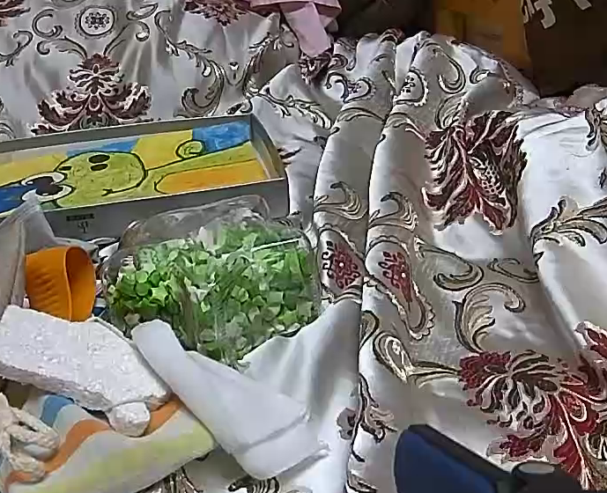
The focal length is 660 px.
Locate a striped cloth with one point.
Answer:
(109, 452)

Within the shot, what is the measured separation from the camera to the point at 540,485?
8.7 centimetres

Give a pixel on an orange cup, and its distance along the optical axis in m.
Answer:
(61, 281), 0.392 m

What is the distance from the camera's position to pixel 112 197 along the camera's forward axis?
0.652 meters

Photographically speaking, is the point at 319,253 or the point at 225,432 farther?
the point at 319,253

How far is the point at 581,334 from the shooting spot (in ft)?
1.214

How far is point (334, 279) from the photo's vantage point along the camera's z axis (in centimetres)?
47.4

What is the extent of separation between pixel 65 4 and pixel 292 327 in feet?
2.419

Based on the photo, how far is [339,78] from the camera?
95.7cm

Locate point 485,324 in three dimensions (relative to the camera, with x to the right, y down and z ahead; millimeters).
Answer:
(124, 51, 428)

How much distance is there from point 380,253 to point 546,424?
0.573 ft

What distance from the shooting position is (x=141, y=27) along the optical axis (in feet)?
2.820

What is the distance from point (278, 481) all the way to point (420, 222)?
27.9 centimetres

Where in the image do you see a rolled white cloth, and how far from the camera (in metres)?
(231, 400), 0.322 metres

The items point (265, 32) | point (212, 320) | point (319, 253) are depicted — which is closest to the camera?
point (212, 320)

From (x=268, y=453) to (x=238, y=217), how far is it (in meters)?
0.211

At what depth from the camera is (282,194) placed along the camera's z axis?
1.889 feet

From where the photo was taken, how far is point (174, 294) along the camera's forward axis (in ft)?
1.362

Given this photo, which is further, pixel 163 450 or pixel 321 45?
pixel 321 45

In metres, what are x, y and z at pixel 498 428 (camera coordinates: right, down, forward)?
(0.106, 0.094, 0.327)
